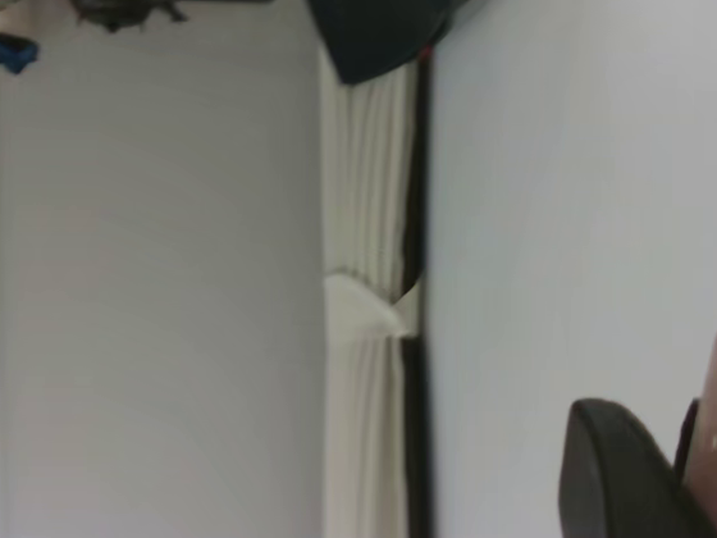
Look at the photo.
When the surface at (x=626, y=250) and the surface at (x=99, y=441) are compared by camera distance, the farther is the surface at (x=99, y=441).
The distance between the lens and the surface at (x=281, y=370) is 1.54 m.
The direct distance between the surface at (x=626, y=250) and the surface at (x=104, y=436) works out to 1.11 m.
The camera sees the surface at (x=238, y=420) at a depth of 1.52 m.
